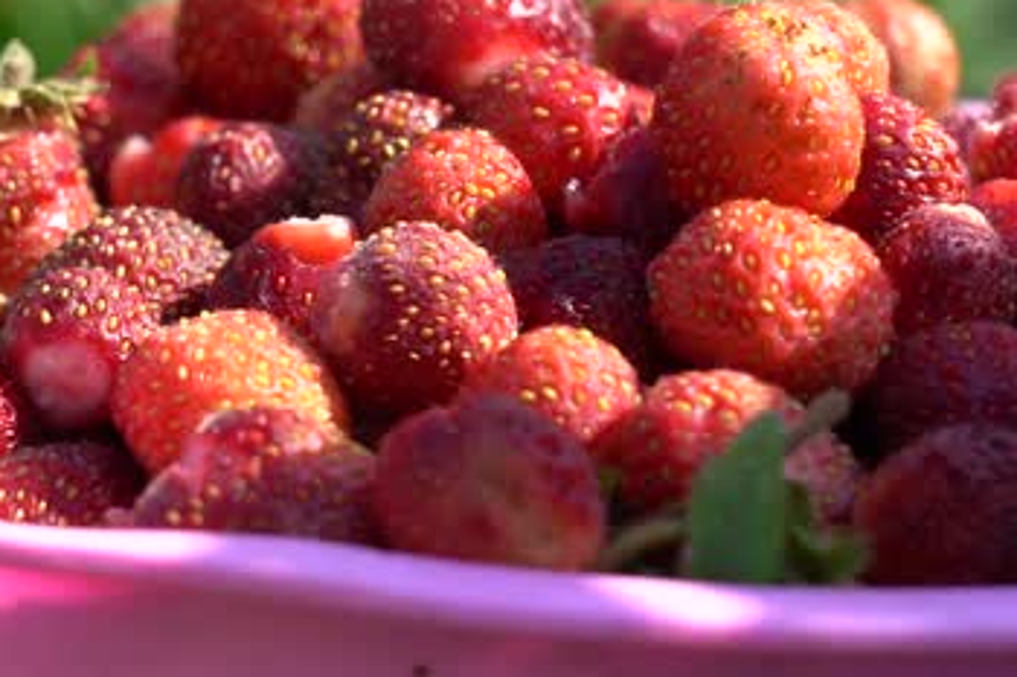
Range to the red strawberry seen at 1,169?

I'd estimate 399 mm.

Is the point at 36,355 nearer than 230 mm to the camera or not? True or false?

False.

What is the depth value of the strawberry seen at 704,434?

The strawberry seen at 704,434 sits about 339 mm away.

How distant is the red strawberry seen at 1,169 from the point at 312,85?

About 47 mm apart.

